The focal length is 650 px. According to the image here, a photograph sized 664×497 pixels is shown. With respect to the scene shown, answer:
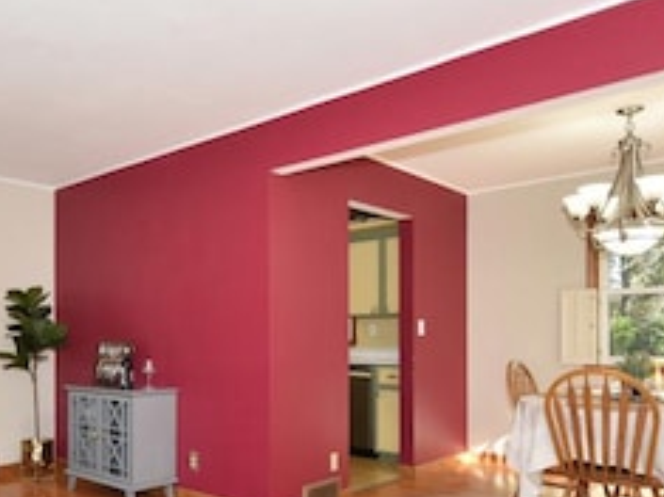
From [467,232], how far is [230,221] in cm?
292

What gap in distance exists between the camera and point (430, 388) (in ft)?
18.7

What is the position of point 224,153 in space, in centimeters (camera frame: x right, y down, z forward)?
(-75, -59, 434)

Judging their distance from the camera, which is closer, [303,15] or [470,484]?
[303,15]

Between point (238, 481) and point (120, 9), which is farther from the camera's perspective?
point (238, 481)

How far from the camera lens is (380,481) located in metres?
5.01

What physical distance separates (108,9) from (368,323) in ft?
13.6

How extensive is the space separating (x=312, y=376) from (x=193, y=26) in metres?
2.37

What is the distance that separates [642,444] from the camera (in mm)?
3574

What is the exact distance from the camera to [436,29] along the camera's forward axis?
3.05m

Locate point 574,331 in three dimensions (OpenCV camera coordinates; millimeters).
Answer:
(1884, 737, 5750)

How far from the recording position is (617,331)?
18.6 ft

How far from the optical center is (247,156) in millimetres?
4203

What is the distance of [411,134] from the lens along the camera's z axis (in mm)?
3435

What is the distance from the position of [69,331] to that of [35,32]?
3.04 m

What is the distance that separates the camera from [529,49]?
10.1ft

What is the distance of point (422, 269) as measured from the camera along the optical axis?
5.75 m

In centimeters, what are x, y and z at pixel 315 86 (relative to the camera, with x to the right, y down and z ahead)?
(-14, -83, 364)

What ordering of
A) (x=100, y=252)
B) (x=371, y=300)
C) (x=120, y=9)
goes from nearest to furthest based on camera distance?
(x=120, y=9), (x=100, y=252), (x=371, y=300)

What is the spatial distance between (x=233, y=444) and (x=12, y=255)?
2574 millimetres

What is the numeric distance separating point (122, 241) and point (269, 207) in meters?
1.47

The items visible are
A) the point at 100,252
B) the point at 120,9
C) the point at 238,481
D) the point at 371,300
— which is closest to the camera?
the point at 120,9

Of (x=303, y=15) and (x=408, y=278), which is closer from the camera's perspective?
(x=303, y=15)
